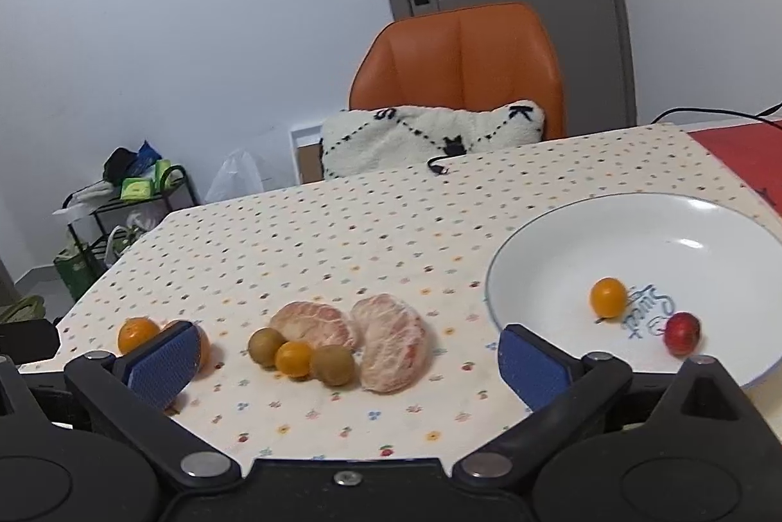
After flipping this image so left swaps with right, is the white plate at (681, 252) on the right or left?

left

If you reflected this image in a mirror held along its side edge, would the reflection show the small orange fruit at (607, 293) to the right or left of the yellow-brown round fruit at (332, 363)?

left

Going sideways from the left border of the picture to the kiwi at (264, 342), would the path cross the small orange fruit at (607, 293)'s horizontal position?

no

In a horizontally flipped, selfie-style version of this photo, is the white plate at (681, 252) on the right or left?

left

